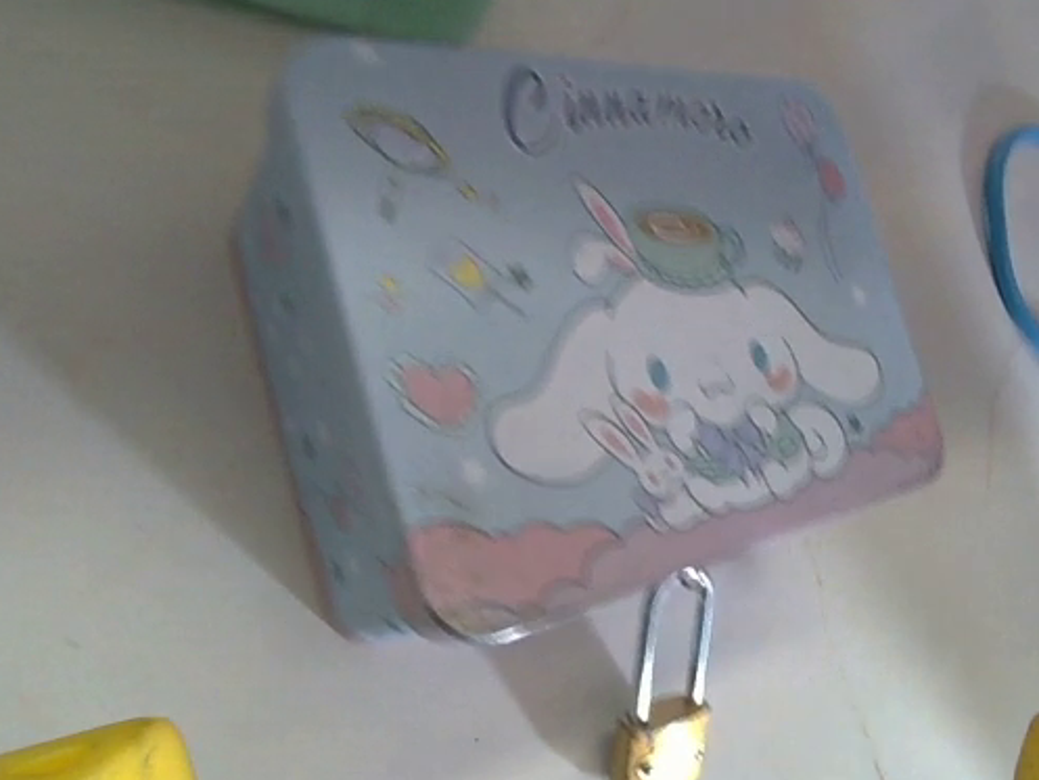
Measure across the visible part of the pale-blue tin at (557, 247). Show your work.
True size ≈ 12.8 cm
Opposite edges: (504, 54), (651, 586)
Size in the image = √((651 − 504)² + (586 − 54)²) = 552 px
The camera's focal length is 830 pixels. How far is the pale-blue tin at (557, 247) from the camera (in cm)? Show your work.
Depth = focal length × true size / size in the image = 830 × 12.8 / 552 = 19.2 cm
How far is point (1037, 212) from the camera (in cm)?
47.9
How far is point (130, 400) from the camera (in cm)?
20.2
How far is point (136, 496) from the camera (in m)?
0.197
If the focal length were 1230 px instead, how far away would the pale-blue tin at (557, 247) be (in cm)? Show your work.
Depth = focal length × true size / size in the image = 1230 × 12.8 / 552 = 28.5 cm
